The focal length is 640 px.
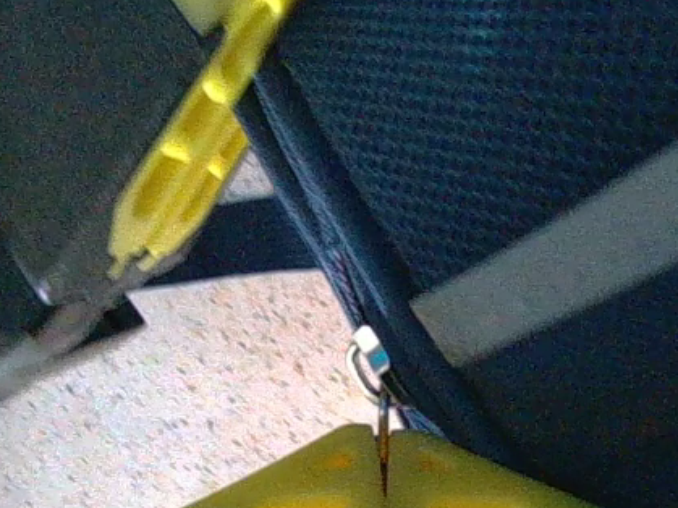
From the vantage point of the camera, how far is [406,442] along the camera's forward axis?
84 mm

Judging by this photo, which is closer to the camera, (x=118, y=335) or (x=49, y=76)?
(x=49, y=76)

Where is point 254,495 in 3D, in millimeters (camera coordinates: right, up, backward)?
(-9, -27, -72)

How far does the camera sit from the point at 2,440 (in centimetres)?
29.7

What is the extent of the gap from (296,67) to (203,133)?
0.66 inches

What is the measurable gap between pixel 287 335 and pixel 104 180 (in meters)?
0.14

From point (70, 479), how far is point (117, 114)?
0.24 metres

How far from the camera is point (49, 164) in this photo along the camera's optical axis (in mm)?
78

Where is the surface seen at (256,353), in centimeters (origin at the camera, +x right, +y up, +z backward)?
(-2.7, -3.3, -21.7)

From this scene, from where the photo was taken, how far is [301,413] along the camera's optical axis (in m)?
0.21

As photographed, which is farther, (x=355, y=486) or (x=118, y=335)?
(x=118, y=335)

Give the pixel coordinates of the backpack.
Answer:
(588, 28)

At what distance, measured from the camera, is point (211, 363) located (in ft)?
0.75

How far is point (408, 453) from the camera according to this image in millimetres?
81

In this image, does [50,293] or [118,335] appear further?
[118,335]

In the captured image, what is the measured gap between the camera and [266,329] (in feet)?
0.70

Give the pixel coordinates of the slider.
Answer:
(372, 358)

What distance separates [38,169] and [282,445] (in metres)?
0.16

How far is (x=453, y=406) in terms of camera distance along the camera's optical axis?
0.09 metres
